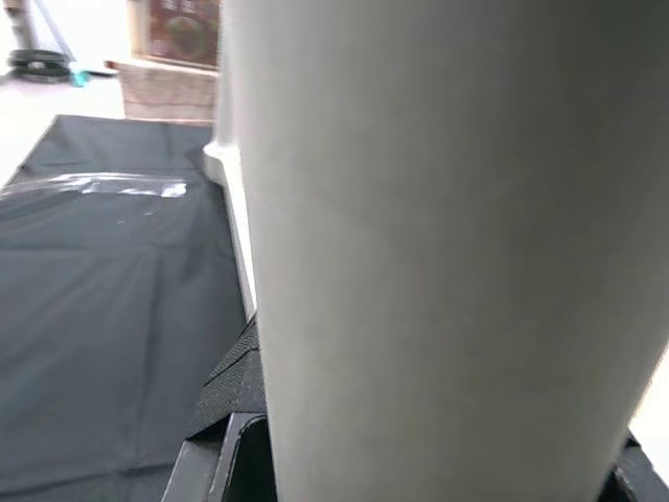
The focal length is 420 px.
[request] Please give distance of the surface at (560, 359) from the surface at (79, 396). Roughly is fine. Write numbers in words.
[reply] Twenty-seven centimetres.
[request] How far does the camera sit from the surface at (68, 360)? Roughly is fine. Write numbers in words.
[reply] Twenty-six centimetres.
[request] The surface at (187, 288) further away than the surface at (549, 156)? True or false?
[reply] True.
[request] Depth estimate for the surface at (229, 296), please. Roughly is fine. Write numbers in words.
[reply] Thirty-four centimetres.
